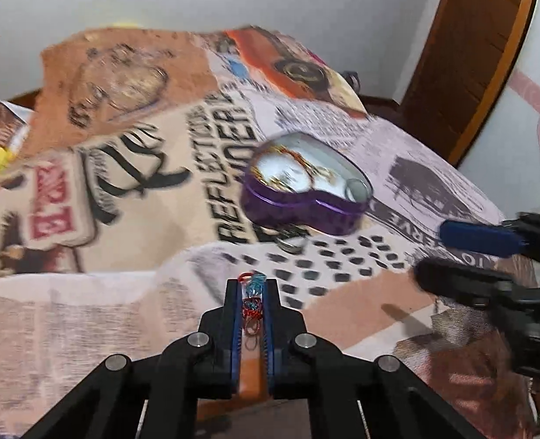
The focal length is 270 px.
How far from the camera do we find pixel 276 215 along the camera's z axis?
18.7 centimetres

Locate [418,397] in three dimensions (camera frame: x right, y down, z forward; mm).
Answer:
(40, 47, 51)

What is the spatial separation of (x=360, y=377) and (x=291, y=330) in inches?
1.19

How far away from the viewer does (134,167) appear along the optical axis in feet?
0.787

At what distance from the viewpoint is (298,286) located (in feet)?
0.531

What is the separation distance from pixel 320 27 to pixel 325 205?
1.655 metres

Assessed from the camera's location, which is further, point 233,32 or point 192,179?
point 233,32

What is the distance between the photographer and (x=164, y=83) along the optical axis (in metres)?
0.448

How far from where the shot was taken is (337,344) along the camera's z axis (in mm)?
132

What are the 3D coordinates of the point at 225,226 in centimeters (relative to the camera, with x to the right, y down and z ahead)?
(-3.0, 0.5, 17.9)

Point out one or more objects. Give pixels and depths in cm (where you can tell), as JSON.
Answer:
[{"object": "red-and-blue bracelet", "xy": [252, 304]}, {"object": "purple heart tin", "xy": [303, 210], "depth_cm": 18.9}, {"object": "printed bedspread", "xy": [87, 254], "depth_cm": 15.7}]

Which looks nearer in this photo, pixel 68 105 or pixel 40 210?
pixel 40 210

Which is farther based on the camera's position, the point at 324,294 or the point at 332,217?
the point at 332,217

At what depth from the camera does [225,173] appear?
0.222 m

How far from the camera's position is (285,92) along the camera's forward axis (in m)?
0.575

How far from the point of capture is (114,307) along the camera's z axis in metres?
0.139

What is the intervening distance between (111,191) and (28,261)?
3.95 inches

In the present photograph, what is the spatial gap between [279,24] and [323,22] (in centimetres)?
29.7
